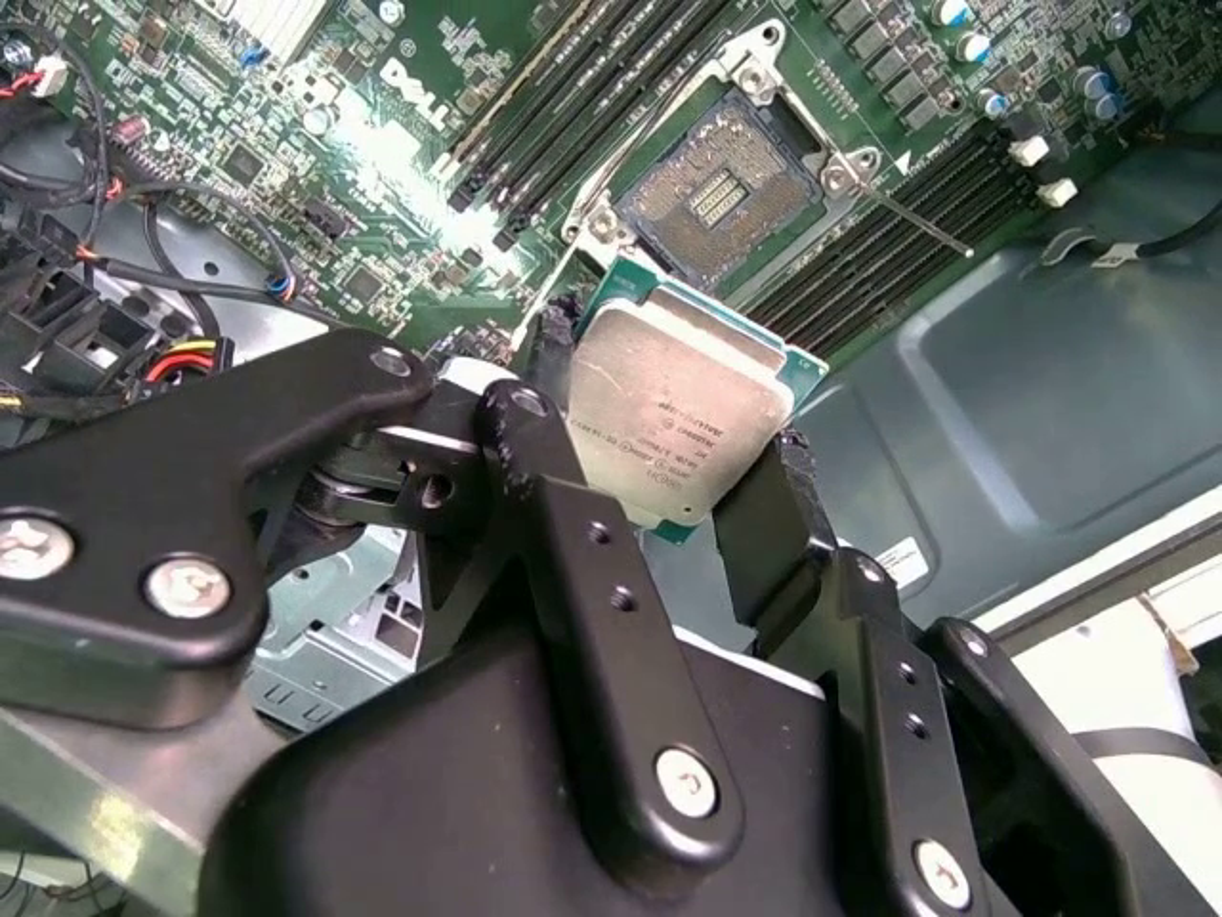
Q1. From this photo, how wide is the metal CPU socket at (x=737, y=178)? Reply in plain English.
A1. The metal CPU socket at (x=737, y=178) measures 6.6 centimeters across.

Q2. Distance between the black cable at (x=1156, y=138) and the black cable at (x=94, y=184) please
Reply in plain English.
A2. The Euclidean distance from the black cable at (x=1156, y=138) to the black cable at (x=94, y=184) measures 37.1 centimeters.

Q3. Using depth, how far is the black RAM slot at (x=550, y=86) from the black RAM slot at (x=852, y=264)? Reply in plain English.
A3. The distance of the black RAM slot at (x=550, y=86) from the black RAM slot at (x=852, y=264) is about 12.9 centimeters.

